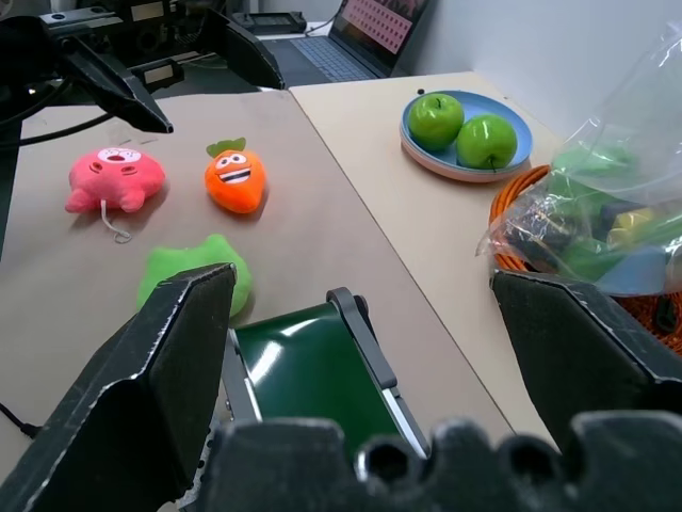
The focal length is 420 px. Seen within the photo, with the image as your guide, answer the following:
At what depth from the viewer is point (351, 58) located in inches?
42.80

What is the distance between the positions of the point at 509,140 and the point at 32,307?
1.800 ft

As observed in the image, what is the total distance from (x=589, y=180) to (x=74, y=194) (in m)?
0.50

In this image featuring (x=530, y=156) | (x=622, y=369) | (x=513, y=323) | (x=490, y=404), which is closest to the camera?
(x=622, y=369)

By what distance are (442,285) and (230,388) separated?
10.16 inches

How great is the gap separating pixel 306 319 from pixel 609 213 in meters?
0.28

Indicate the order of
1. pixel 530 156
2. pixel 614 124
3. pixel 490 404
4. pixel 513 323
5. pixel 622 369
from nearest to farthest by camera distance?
pixel 622 369 < pixel 513 323 < pixel 490 404 < pixel 614 124 < pixel 530 156

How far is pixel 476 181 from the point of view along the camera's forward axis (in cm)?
56.1

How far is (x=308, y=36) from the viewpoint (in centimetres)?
117.3

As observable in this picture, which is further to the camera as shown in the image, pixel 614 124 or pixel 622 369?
pixel 614 124

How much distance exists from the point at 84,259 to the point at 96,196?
71 mm

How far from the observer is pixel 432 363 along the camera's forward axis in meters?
0.38

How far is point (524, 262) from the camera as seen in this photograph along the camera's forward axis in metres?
0.39

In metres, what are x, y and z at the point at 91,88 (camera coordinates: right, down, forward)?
(-0.118, -0.079, 0.202)

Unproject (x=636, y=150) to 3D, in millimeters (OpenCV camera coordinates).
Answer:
(253, -85, 352)

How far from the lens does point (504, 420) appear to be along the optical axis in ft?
1.14

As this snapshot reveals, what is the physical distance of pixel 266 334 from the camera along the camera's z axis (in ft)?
1.01

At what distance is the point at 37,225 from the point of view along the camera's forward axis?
1.437 ft

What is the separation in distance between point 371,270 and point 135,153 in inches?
11.60

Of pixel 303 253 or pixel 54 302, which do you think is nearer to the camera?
pixel 54 302

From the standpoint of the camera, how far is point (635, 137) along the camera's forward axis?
14.05 inches

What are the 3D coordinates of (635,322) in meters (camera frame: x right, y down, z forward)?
(0.049, 0.011, 0.068)

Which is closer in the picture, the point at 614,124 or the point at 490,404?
the point at 490,404
